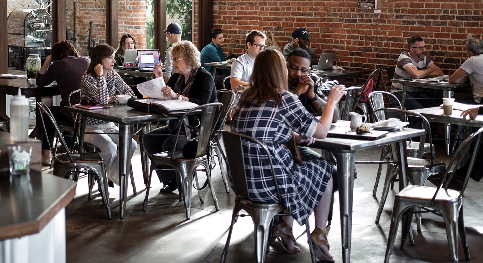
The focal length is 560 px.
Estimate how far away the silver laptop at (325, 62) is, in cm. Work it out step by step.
Edges: (317, 69), (335, 53)
Actual size ≈ 33.3 cm
Size in the image = √((335 − 317)² + (69 − 53)²) = 24 px
Distance from the camera = focal length × actual size ÷ size in the image = 560 × 33.3 ÷ 24 = 777.0 cm
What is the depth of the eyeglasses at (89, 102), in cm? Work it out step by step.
Edges: (80, 102), (99, 103)
Actual size ≈ 13.9 cm
Size in the image = √((99 − 80)² + (103 − 102)²) = 19 px
Distance from the camera = focal length × actual size ÷ size in the image = 560 × 13.9 ÷ 19 = 409.7 cm
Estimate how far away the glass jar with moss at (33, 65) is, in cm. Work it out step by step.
Edges: (33, 54), (33, 78)
Actual size ≈ 24.7 cm
Size in the image = 78 − 54 = 24 px
Distance from the camera = focal length × actual size ÷ size in the image = 560 × 24.7 ÷ 24 = 576.3 cm
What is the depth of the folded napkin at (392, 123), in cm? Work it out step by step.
Edges: (375, 122), (408, 124)
Actual size ≈ 20.2 cm
Size in the image = √((408 − 375)² + (124 − 122)²) = 33 px
Distance from the camera = focal length × actual size ÷ size in the image = 560 × 20.2 ÷ 33 = 342.8 cm
